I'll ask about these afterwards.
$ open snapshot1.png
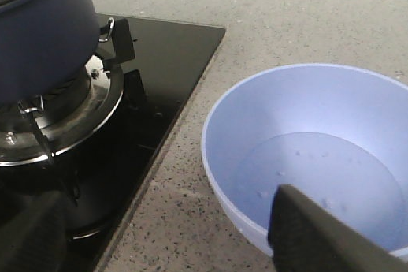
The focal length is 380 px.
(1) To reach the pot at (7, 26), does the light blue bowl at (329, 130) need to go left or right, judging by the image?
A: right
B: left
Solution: B
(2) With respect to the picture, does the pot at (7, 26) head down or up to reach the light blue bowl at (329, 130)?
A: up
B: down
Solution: B
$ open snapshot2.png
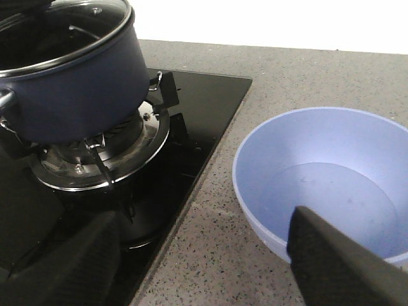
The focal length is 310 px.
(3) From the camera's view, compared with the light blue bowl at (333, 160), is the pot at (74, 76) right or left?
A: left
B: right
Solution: A
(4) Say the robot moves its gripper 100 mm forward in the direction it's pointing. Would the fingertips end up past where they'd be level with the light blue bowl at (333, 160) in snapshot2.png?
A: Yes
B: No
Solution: B
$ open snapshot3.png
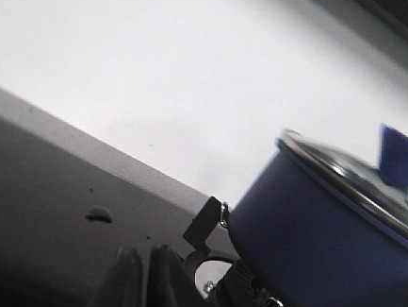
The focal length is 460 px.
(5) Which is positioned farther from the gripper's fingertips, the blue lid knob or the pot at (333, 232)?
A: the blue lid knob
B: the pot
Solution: A
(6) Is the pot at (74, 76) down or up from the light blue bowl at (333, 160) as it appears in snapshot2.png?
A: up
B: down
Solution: A
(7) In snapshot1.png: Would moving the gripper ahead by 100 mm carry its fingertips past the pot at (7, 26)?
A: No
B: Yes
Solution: A
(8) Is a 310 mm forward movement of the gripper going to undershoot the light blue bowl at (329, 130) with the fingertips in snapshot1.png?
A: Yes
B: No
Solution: B
